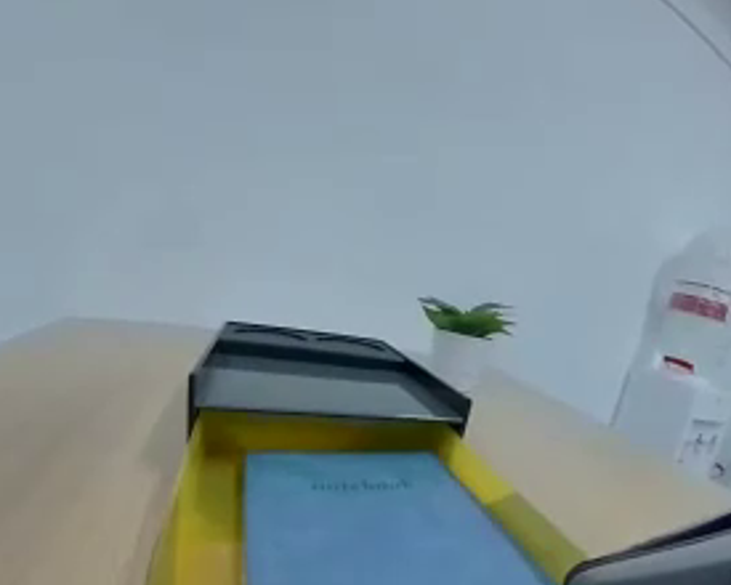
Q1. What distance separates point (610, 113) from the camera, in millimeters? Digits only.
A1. 1081

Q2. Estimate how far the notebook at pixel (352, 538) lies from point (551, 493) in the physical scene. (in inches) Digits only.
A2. 8.9

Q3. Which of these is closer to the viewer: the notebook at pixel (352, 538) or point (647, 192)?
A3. notebook at pixel (352, 538)

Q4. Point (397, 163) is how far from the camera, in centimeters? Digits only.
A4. 94.8

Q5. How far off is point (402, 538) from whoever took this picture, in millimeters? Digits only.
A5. 172

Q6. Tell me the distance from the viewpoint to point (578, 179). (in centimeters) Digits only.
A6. 106.8

